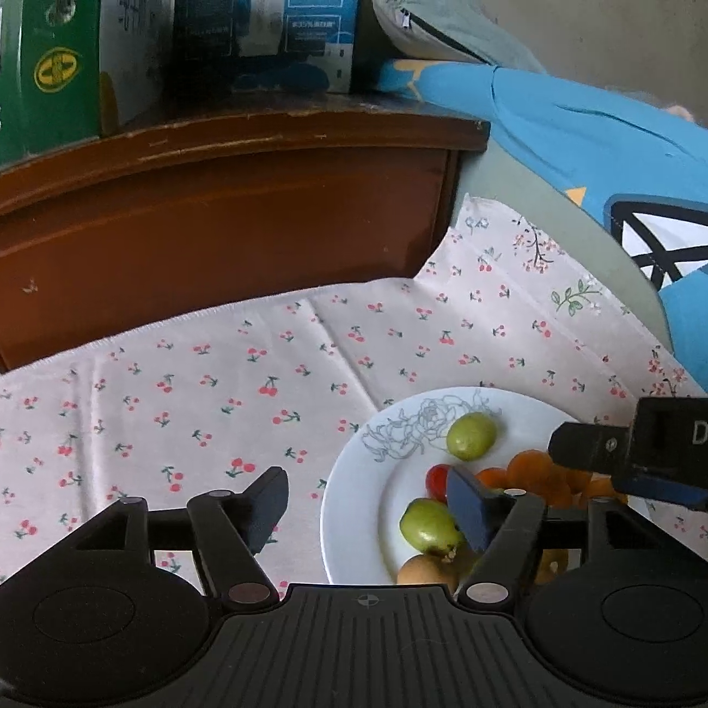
[INFO] the white plate distance to camera (m): 0.237
[INFO] the green fruit near (470, 436) grip opening (m): 0.033
[INFO] camera range to the green fruit near (470, 436) (m): 0.238
[INFO] closer: the small red tomato near (437, 477) or the cherry-print cloth: small red tomato
